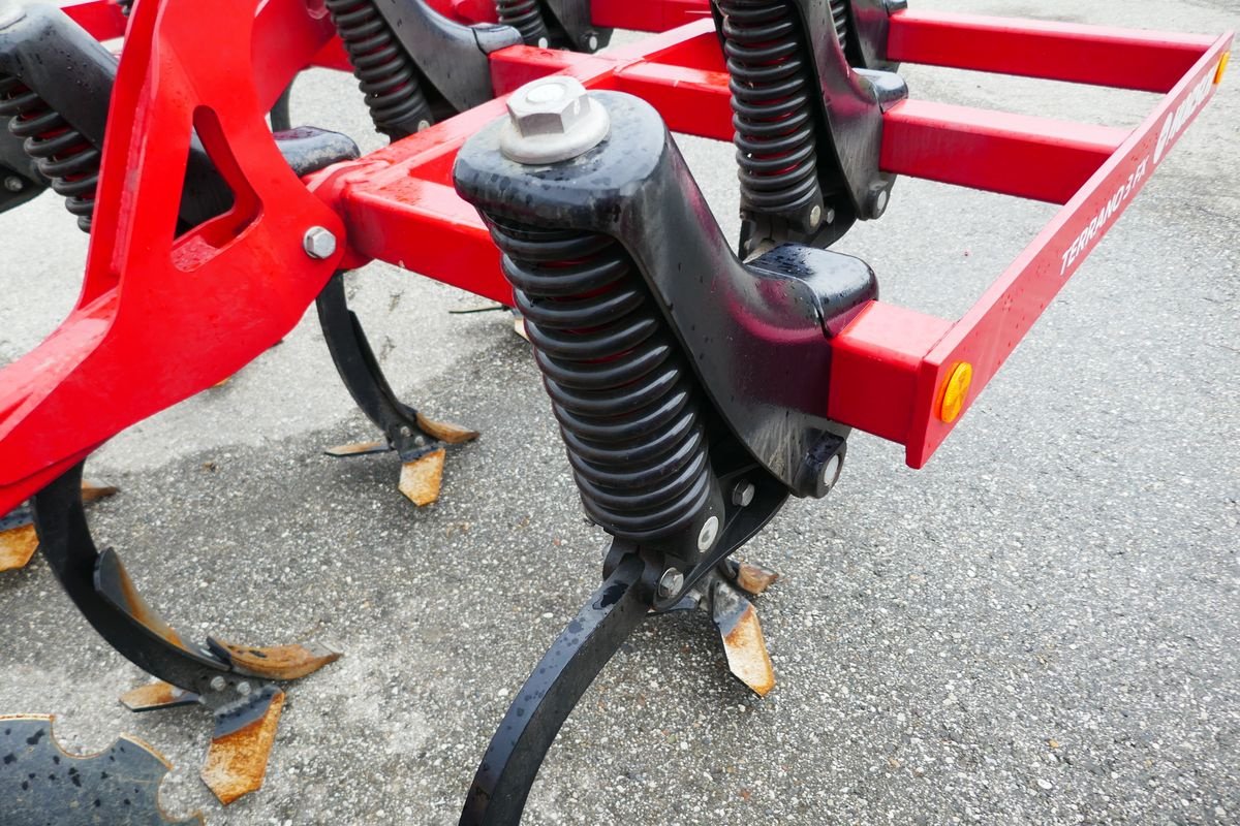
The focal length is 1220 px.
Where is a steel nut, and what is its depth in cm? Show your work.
Location: (548, 106)
Edges: (509, 114), (588, 97)
Apparent span = sqrt((588 - 509)^2 + (114 - 97)^2) = 81 px
True span ≈ 6.6 cm
Distance from the camera = focal length * true span / apparent span = 1220 * 6.6 / 81 = 99.4 cm
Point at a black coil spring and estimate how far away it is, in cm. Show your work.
Location: (612, 380)
Edges: (547, 229), (676, 532)
Apparent span = sqrt((676 - 547)^2 + (532 - 229)^2) = 329 px
True span ≈ 30.6 cm
Distance from the camera = focal length * true span / apparent span = 1220 * 30.6 / 329 = 113.5 cm
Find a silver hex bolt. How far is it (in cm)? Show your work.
Location: (552, 122)
Edges: (500, 136), (606, 109)
Apparent span = sqrt((606 - 500)^2 + (136 - 109)^2) = 109 px
True span ≈ 9.0 cm
Distance from the camera = focal length * true span / apparent span = 1220 * 9.0 / 109 = 100.7 cm
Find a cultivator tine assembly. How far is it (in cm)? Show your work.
Location: (169, 652)
Edges: (31, 505), (269, 745)
Apparent span = sqrt((269 - 31)^2 + (745 - 505)^2) = 338 px
True span ≈ 51.9 cm
Distance from the camera = focal length * true span / apparent span = 1220 * 51.9 / 338 = 187.3 cm
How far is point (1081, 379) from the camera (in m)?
2.569
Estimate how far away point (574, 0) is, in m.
2.649
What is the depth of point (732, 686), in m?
1.912
